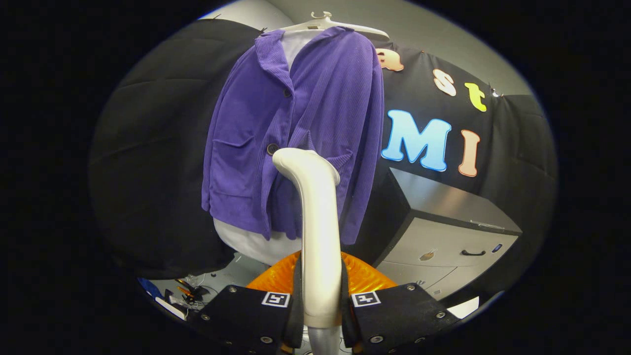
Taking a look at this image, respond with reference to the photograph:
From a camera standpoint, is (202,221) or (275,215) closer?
(275,215)

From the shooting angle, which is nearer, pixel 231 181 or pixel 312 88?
pixel 312 88

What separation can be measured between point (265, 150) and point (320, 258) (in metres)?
0.220

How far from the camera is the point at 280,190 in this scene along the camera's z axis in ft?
0.855

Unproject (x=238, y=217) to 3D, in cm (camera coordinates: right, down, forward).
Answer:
(-16.6, 7.8, 29.3)

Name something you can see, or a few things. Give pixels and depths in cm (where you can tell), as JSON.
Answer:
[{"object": "white garment", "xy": [251, 244], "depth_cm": 31.3}, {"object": "purple corduroy jacket", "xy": [316, 108], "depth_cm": 24.2}, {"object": "garment steamer", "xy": [320, 231], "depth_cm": 11.8}, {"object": "grey cabinet", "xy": [443, 241], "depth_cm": 23.1}, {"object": "white hanger", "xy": [328, 24]}]

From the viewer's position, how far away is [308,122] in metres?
0.245

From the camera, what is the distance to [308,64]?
0.222m

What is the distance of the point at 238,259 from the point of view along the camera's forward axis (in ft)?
3.553

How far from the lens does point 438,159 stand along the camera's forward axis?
0.658 m

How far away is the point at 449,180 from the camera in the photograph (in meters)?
0.661

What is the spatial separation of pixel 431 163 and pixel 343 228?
0.667 metres

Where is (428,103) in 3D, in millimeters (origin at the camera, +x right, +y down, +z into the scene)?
(574, -488, 612)

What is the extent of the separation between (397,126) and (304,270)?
798mm

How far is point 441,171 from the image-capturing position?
0.665 metres

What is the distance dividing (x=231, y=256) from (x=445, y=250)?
1370 millimetres

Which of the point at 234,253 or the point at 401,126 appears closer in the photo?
the point at 401,126

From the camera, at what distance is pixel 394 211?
0.312m
